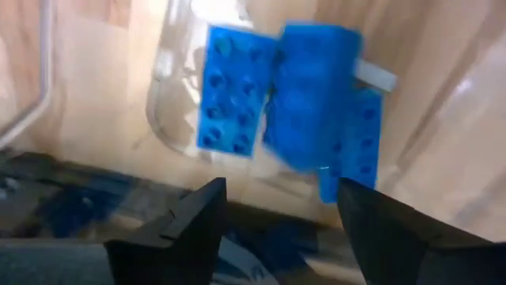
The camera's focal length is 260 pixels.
Along the approach direction, how far is the blue studded block at (x=356, y=165) past the fingertips, in metres? Format: JSON
=> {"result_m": 0.032}
Would you say the blue studded block at (x=356, y=165) is left or right of the gripper? Format: JSON
=> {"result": "right"}
